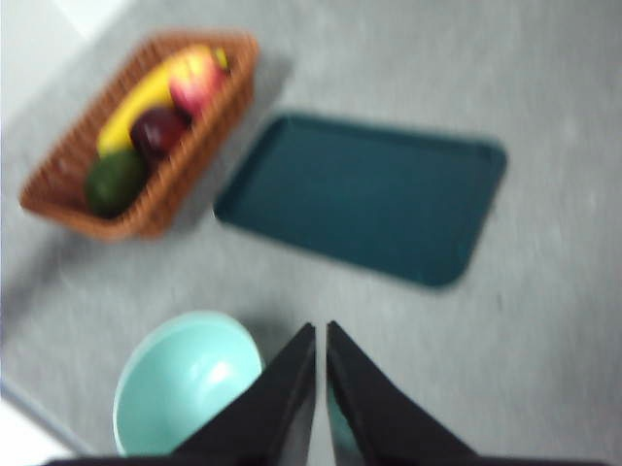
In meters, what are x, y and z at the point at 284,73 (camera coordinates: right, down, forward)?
(-0.045, -0.205, 0.568)

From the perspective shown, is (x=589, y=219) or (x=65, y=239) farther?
(x=65, y=239)

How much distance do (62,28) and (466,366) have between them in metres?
0.81

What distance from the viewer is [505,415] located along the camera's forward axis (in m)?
0.30

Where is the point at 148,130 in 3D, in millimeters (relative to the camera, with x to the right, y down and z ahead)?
(-188, -112, 486)

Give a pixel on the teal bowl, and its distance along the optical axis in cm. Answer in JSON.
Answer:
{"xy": [187, 382], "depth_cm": 37.6}

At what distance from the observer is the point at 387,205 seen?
41.5 centimetres

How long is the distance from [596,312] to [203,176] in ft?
1.34

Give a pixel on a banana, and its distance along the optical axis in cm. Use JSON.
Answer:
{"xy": [141, 102], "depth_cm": 53.6}

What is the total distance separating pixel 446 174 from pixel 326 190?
0.12 m

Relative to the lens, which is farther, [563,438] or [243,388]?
[243,388]

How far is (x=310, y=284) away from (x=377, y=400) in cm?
32.0

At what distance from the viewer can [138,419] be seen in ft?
1.13

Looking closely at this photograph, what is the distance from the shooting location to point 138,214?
424 millimetres

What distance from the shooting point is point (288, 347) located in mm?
105

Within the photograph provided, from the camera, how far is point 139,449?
0.33 meters

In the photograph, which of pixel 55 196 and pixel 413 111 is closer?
pixel 413 111

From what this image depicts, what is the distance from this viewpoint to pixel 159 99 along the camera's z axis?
0.53 metres

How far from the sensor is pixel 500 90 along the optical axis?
0.45 meters
